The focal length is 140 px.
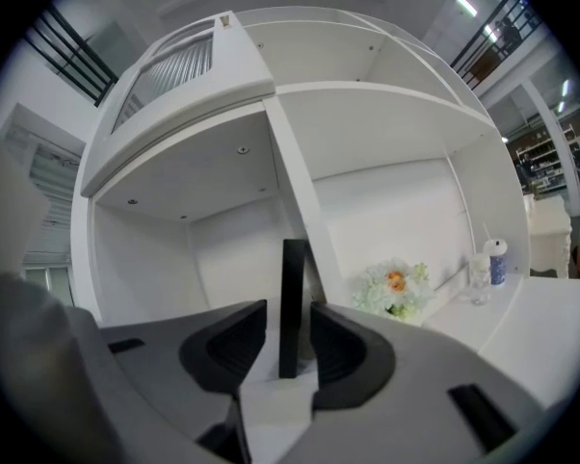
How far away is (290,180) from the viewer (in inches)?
3.92

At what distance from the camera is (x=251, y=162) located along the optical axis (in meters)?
0.179

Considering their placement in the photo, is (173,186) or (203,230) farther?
(203,230)

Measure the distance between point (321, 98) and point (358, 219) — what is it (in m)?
0.285

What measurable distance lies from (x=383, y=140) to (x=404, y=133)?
0.149 feet

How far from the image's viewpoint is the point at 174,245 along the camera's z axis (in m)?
0.266

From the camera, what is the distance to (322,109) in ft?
0.441

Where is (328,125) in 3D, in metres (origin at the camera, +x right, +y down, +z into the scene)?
(0.051, -0.143, 0.165)

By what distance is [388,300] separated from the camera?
18.1cm

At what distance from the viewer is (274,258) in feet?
1.104

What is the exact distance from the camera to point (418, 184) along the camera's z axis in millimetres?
356

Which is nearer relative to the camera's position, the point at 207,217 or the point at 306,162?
the point at 306,162

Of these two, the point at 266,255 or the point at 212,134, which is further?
the point at 266,255

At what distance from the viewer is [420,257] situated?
33.4 centimetres

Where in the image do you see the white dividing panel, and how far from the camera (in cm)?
(302, 205), 9.8 cm

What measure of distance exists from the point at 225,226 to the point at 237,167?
199 mm

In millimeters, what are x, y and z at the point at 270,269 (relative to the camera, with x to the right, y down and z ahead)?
(-46, 87, 333)

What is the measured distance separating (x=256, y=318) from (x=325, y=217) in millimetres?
288
